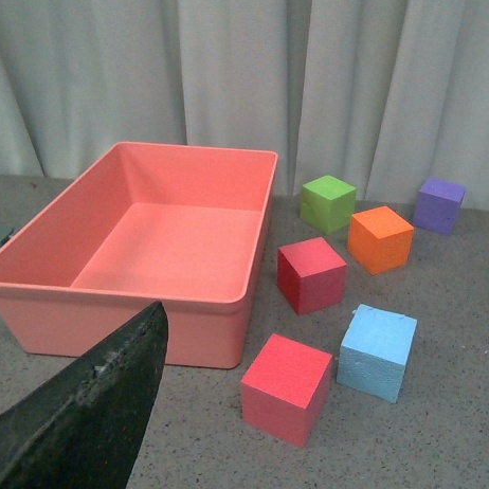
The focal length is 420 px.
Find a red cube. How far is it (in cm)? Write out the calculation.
Location: (310, 269)
Edge pixels: (304, 242), (320, 308)
Size in pixels = √((320 − 304)² + (308 − 242)²) = 68 px
Real size ≈ 8.1 cm
Distance from the camera = focal length × real size ÷ size in pixels = 420 × 8.1 ÷ 68 = 50.0 cm
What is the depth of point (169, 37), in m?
0.63
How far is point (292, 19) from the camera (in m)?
0.61
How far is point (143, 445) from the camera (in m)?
0.35
